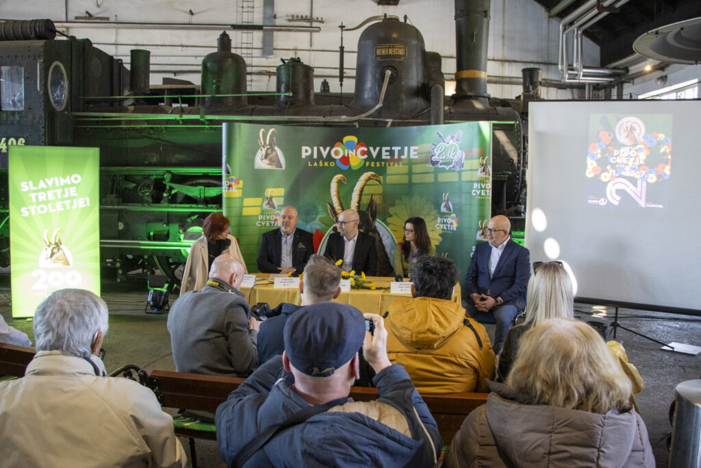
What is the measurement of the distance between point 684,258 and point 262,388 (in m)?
4.11

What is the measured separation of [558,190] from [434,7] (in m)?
11.3

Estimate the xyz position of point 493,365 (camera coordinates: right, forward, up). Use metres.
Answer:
(0.61, 2.35, -0.56)

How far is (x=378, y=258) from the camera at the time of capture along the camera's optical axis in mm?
6051

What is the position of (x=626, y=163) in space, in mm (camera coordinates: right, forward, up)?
(2271, 4527, 581)

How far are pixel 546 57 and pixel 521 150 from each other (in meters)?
10.1

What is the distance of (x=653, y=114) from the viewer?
176 inches

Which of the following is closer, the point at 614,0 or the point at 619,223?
the point at 619,223

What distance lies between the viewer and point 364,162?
6.17 meters

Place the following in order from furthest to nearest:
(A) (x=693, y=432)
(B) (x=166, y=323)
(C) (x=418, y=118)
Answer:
(C) (x=418, y=118), (B) (x=166, y=323), (A) (x=693, y=432)

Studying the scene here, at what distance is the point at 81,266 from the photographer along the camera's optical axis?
229 inches

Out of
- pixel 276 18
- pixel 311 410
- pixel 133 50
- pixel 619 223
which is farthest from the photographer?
pixel 276 18

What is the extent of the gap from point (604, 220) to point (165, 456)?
13.5 feet

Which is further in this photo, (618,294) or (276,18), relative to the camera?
(276,18)

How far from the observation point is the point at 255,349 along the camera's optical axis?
8.63ft

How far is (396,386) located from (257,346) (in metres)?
1.01

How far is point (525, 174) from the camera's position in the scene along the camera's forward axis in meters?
6.74

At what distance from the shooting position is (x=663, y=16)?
11922 millimetres

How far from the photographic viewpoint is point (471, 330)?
2.28 m

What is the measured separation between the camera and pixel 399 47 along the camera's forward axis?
6980mm

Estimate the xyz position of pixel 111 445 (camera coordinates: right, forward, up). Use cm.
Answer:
(-67, 155, -59)

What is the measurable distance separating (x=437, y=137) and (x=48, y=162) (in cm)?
407

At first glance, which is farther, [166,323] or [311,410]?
[166,323]
